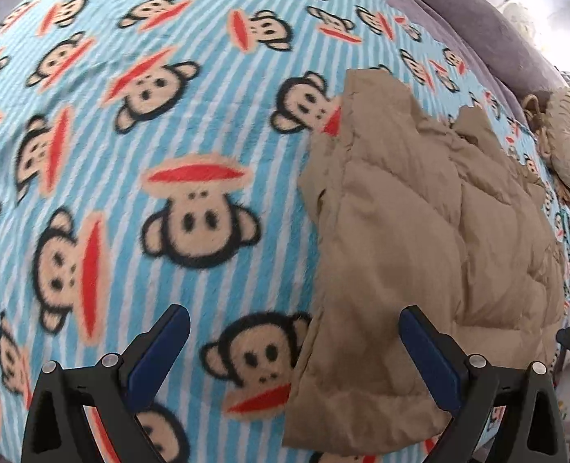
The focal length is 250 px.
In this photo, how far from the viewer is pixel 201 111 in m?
0.156

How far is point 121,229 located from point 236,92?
126mm

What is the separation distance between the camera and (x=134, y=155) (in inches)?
5.42

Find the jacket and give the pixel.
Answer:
(414,249)

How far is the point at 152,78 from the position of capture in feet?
0.492

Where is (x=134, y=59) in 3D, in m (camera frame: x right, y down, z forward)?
(-0.128, -0.144, 0.147)

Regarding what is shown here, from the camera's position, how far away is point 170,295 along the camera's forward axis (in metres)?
0.129

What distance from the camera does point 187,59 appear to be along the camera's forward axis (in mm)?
161

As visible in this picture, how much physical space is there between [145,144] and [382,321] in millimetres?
175

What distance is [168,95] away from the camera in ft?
0.497

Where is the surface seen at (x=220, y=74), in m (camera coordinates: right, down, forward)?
(-0.051, -0.124, 0.166)

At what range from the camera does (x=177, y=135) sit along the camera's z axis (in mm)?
148

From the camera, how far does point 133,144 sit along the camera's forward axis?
0.454ft
